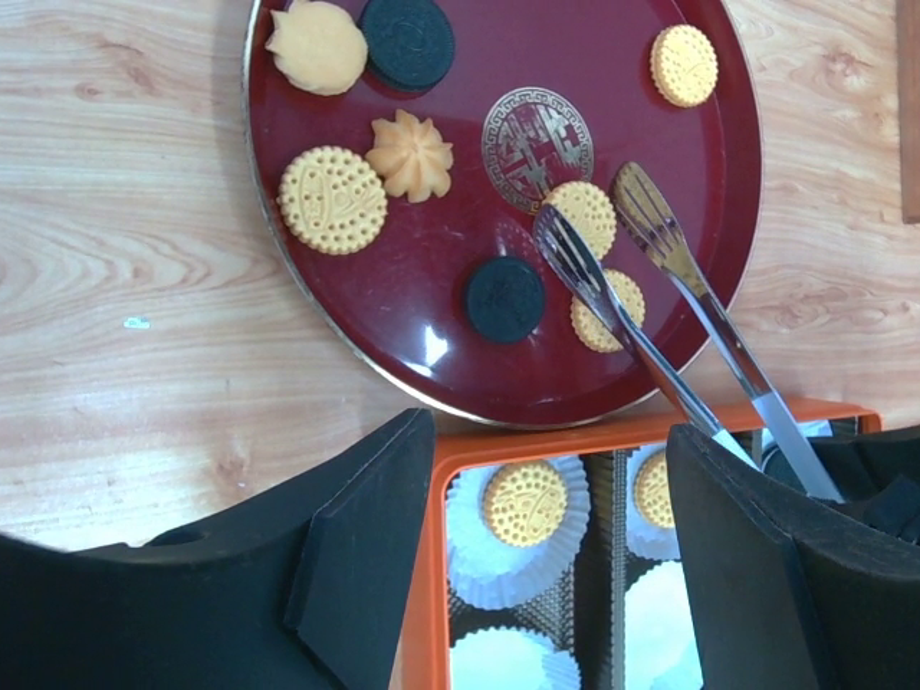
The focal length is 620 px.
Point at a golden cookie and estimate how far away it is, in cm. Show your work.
Pixel: (334, 197)
Edge pixels: (297, 236), (369, 164)
Span in the image = √((369 - 297)² + (236 - 164)²) = 102 px
Real span ≈ 4.7 cm
Distance = focal length × real span / span in the image = 620 × 4.7 / 102 = 28.6 cm
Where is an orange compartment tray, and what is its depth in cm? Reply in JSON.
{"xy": [482, 449], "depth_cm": 29.5}
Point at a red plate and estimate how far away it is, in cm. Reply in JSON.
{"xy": [567, 46], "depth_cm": 34.9}
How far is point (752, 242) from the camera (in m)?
0.397
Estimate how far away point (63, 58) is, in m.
0.244
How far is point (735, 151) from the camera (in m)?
0.406
